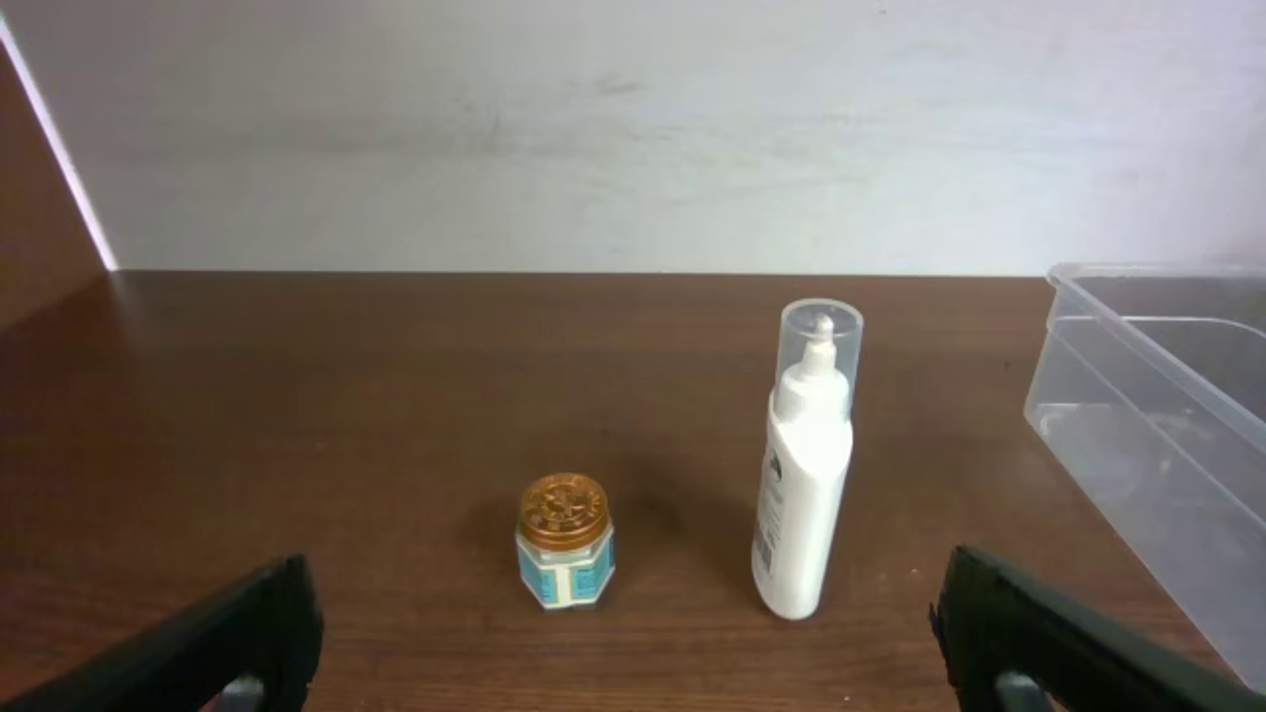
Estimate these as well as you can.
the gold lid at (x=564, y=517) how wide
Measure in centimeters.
~3.8 cm
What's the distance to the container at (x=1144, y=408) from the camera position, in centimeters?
~31.1 cm
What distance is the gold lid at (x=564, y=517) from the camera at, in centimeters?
~27.3 cm
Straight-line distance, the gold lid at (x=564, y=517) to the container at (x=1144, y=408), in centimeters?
~28.5 cm
